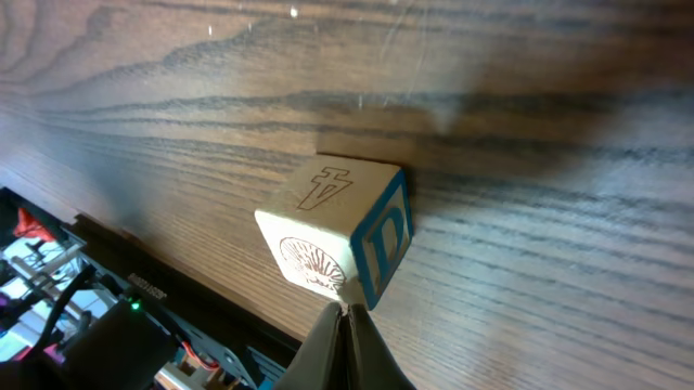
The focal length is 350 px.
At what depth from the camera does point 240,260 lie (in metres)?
0.202

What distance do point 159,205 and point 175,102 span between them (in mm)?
102

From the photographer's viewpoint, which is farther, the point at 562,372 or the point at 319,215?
the point at 562,372

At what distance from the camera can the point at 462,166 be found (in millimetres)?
87

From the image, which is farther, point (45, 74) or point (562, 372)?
point (45, 74)

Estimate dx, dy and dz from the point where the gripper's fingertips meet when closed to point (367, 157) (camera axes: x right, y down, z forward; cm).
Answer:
(0.7, -4.5, 0.7)

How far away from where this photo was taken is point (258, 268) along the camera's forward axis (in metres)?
0.194

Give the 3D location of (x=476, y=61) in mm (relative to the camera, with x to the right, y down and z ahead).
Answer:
(26, -26, 70)

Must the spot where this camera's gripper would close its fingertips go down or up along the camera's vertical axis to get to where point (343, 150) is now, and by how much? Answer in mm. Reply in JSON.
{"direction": "up", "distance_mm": 48}

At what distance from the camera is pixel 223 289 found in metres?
0.254

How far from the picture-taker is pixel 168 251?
26.9 cm

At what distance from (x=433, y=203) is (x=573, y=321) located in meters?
0.052

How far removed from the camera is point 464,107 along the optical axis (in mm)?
77

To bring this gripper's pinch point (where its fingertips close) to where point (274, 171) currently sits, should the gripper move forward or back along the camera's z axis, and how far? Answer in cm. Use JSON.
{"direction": "forward", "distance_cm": 3.5}

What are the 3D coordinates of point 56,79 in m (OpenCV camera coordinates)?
(-0.151, -0.060, 0.183)

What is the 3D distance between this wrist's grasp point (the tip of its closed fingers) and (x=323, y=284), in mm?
11

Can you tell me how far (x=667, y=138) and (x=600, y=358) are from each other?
73 mm

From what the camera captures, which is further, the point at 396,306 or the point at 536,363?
the point at 396,306

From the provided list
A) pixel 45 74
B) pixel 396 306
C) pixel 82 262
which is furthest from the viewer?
pixel 82 262

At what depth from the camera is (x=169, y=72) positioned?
12.6 cm

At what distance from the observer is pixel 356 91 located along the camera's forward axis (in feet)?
0.293

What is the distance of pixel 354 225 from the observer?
0.083 metres

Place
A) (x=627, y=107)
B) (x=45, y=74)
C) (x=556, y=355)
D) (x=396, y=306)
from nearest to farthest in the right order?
(x=627, y=107)
(x=556, y=355)
(x=396, y=306)
(x=45, y=74)

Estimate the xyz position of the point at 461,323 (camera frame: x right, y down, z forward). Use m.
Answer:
(0.042, 0.047, 0.126)

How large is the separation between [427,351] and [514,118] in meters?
0.116

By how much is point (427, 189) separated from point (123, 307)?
10.82 inches

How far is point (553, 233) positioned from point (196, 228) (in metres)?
0.185
